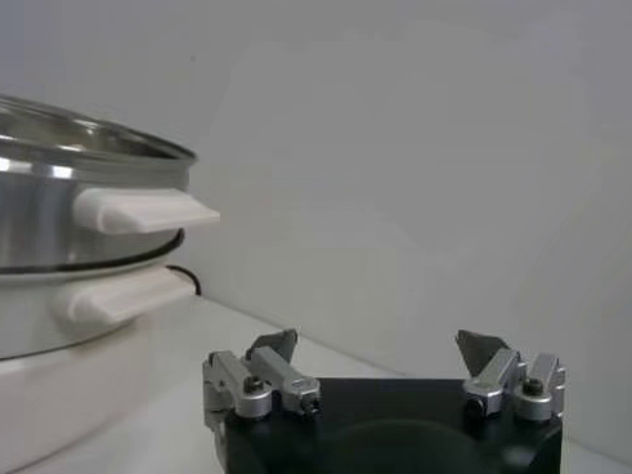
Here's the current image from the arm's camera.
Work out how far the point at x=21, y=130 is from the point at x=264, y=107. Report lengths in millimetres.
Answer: 270 mm
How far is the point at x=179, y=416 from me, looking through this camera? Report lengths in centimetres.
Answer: 37.6 cm
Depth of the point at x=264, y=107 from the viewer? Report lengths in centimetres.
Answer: 58.9 cm
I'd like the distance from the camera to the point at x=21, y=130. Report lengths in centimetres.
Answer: 45.5 cm
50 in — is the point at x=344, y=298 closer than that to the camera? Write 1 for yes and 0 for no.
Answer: 1
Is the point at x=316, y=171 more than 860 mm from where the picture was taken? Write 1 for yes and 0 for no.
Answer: 0
